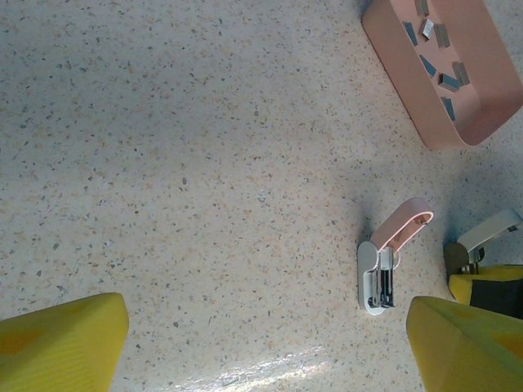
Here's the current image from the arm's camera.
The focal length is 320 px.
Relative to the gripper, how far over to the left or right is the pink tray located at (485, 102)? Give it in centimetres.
Right 26.1 centimetres
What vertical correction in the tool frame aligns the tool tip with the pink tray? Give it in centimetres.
Up 0.1 centimetres
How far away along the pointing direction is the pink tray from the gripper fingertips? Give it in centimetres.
32.3 centimetres
